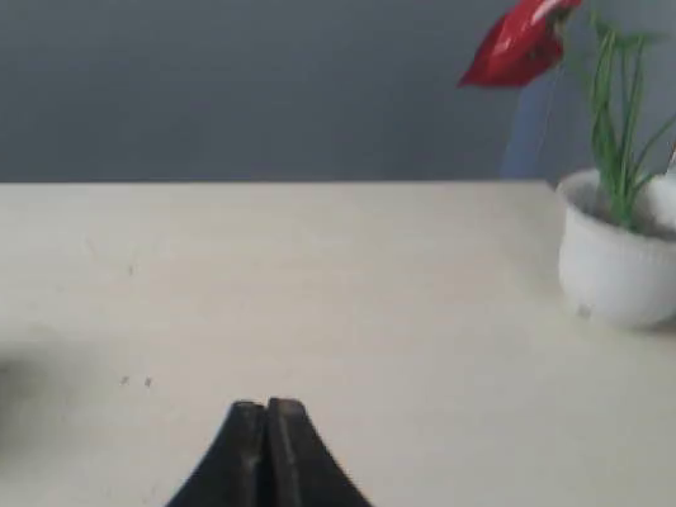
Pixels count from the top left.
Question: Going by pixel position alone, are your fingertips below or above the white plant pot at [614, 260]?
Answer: Below.

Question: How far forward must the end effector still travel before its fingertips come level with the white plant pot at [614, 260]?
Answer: 329 mm.

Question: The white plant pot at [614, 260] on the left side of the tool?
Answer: No.

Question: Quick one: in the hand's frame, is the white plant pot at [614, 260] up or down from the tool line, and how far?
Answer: Down: 76 mm.

